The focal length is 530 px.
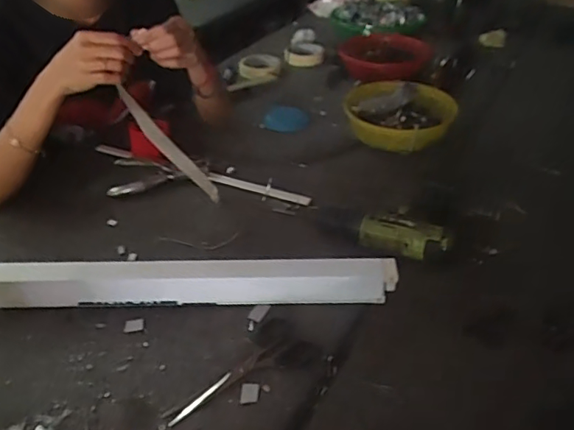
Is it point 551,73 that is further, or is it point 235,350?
point 551,73

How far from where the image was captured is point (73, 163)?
34.99 inches

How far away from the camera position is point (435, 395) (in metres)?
0.542

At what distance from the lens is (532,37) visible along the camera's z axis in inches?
51.53

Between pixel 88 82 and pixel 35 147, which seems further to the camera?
pixel 35 147

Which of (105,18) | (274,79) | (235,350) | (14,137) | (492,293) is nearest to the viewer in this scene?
(235,350)

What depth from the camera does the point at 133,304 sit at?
0.635 metres

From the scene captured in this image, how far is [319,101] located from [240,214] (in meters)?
0.382

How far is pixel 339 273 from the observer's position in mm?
602

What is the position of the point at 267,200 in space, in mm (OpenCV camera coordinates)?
(-30, -22, 796)

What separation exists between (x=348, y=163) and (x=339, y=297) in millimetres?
308

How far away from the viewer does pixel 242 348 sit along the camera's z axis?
58.5 cm

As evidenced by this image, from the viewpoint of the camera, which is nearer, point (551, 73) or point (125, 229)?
point (125, 229)

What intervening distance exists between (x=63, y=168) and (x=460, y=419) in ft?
2.272

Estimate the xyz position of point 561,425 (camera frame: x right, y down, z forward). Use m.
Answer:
(0.267, 0.205, 0.516)

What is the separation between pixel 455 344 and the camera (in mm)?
584

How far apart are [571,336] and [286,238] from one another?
36.2 cm

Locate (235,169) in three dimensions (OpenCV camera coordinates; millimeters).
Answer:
(-84, -73, 859)

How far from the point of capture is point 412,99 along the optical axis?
94.9 cm

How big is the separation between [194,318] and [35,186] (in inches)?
14.98

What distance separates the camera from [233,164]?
86.4 centimetres

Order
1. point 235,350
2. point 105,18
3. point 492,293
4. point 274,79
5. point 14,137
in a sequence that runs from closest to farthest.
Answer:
1. point 235,350
2. point 492,293
3. point 14,137
4. point 105,18
5. point 274,79

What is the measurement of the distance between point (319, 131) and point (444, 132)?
8.68 inches
